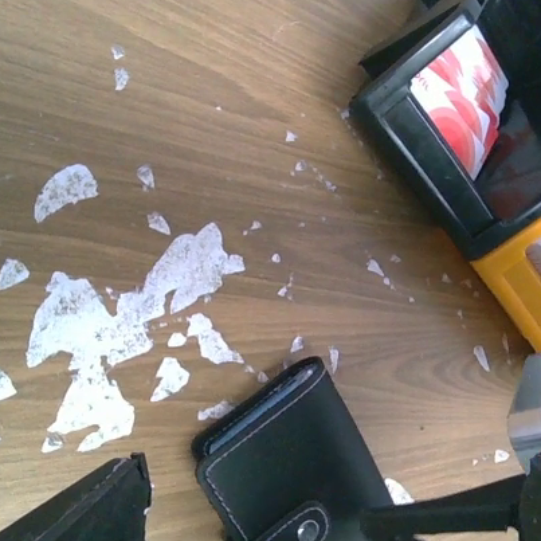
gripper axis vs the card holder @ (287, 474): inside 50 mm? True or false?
false
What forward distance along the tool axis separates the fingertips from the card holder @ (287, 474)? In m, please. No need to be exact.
0.09 m
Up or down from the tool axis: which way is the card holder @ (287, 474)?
down
